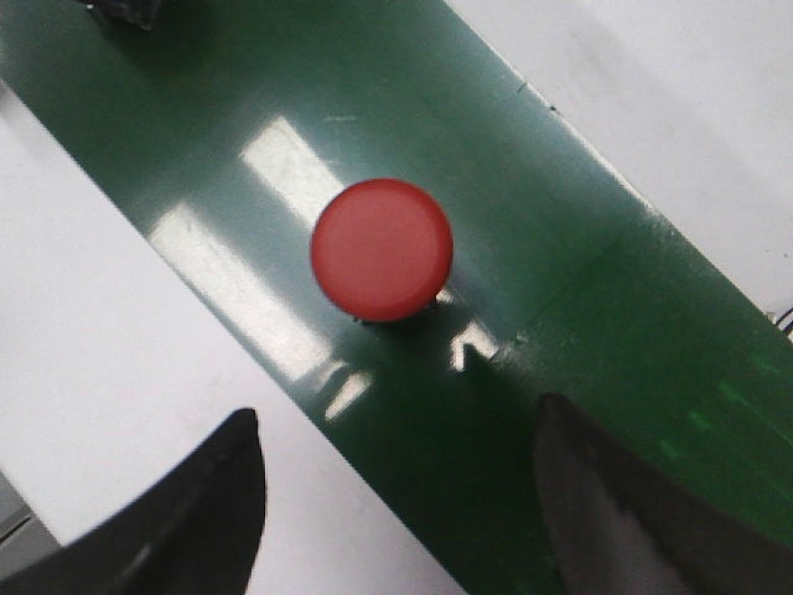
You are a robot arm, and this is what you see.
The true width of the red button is 3.5 cm.
